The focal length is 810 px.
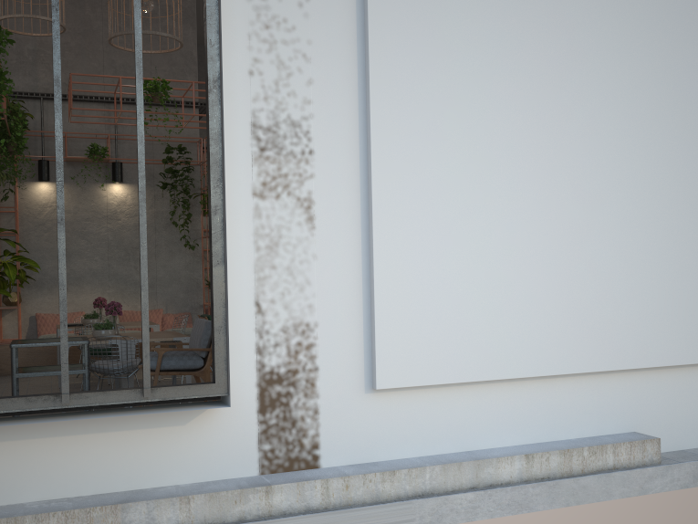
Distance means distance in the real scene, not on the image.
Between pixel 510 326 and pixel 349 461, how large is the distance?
1548 millimetres

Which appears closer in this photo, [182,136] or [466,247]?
[466,247]

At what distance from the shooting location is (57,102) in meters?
4.67

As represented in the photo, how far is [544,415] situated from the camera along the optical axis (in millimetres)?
6129

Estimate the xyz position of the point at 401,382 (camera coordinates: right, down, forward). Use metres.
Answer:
(0.37, 0.84, 5.64)

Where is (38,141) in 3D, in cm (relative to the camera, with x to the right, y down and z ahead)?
(-537, -209, 1425)

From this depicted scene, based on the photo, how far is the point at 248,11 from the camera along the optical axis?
540cm

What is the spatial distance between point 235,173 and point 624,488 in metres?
3.66

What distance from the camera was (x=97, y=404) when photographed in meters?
4.76

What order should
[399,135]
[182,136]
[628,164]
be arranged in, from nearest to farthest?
[399,135] < [628,164] < [182,136]

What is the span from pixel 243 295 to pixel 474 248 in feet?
5.65

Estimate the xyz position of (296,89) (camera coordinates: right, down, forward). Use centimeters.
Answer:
(-35, -117, 550)

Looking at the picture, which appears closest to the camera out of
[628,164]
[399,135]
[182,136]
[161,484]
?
[161,484]

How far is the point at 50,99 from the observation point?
1433cm

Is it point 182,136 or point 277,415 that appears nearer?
point 277,415

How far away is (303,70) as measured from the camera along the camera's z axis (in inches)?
217

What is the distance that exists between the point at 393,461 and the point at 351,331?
96 centimetres

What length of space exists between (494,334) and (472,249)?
0.65m

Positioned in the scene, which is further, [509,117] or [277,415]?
[509,117]

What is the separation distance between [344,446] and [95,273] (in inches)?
396

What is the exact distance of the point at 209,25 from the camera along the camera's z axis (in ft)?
16.6

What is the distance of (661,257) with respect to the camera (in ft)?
21.2

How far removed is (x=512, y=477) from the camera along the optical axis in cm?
569
